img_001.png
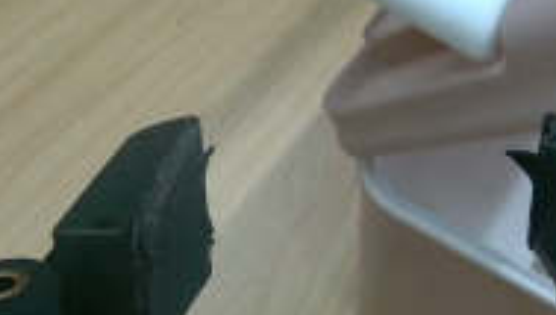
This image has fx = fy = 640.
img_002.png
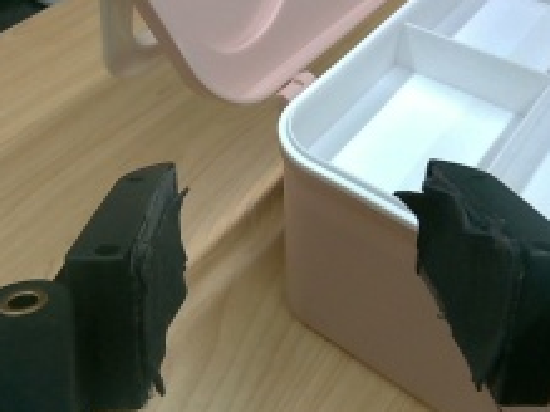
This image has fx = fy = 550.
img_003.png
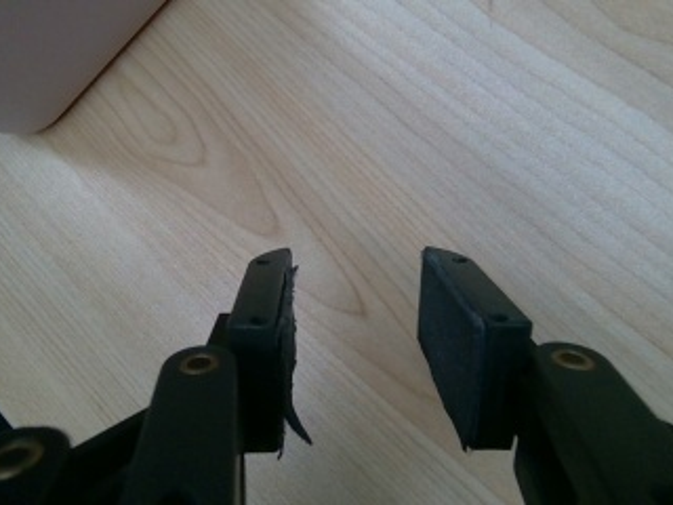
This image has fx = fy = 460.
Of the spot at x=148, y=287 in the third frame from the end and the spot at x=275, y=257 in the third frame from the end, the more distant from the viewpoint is the spot at x=275, y=257 in the third frame from the end.
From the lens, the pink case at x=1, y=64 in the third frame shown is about 13 cm away.
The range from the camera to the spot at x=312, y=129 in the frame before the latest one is 23 cm.
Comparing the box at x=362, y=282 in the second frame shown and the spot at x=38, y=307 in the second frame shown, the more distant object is the box at x=362, y=282 in the second frame shown.
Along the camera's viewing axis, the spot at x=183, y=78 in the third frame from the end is 41 cm out.
